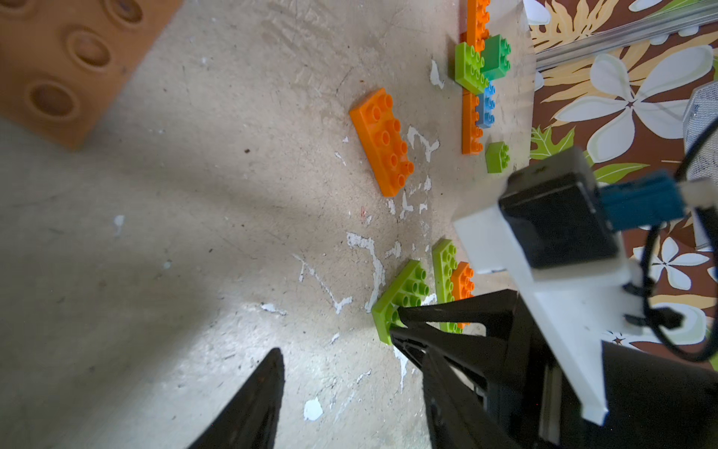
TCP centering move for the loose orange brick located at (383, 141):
1.8 cm to the right, then 5.7 cm up.
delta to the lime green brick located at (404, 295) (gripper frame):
3.8 cm to the right, then 5.0 cm down, then 8.8 cm forward.
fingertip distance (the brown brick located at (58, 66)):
12.1 cm.
